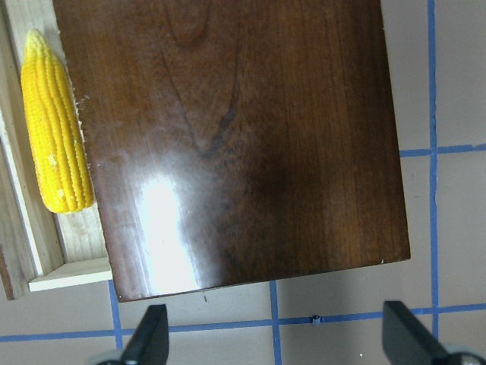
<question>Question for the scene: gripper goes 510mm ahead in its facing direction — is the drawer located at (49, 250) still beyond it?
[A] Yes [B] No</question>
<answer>B</answer>
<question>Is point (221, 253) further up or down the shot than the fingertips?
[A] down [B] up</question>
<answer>B</answer>
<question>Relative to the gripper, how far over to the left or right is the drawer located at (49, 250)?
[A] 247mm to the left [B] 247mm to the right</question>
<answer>A</answer>
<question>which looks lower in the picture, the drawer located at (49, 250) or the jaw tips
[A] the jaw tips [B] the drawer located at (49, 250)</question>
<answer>A</answer>
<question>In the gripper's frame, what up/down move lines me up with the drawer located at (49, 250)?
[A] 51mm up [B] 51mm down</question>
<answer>B</answer>
